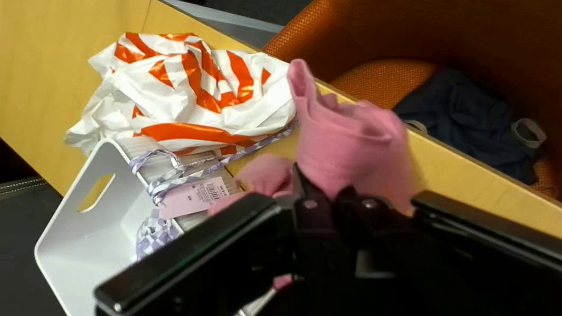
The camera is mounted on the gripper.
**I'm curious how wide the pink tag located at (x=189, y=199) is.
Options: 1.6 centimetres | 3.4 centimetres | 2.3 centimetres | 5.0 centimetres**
3.4 centimetres

